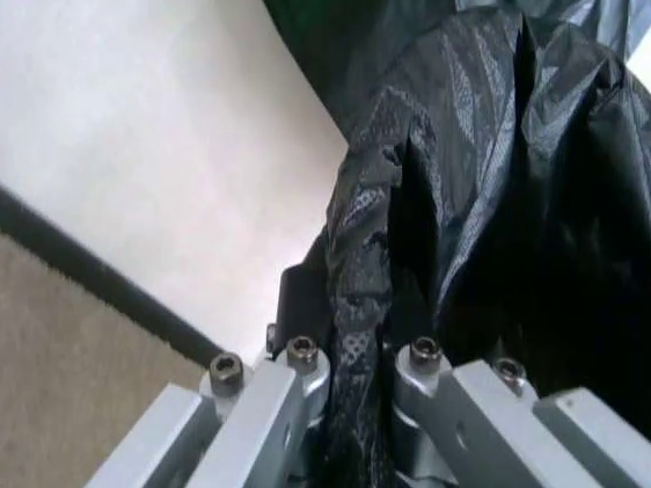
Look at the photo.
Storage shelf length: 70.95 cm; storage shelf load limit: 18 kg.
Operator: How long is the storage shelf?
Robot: 70.95 cm
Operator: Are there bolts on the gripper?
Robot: Yes, bolts are visible on the gripper's joints.
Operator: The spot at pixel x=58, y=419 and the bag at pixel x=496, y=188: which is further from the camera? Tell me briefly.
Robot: The spot at pixel x=58, y=419, by depth.
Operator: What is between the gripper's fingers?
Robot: Crinkled black plastic
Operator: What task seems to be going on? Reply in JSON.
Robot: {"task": "gripping a black plastic bag"}
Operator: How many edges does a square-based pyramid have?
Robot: Eight edges
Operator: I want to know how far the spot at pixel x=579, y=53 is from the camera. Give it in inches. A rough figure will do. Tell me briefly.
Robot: Estimated at 6 inches.
